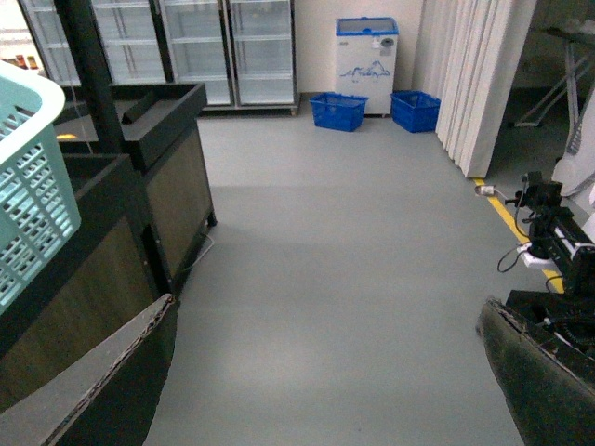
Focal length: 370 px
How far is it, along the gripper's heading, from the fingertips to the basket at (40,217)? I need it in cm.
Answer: It's 24.1 cm.
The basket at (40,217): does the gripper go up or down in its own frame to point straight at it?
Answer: The gripper should go down.
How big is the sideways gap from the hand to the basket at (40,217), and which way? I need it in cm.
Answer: 26.2 cm to the left or so.
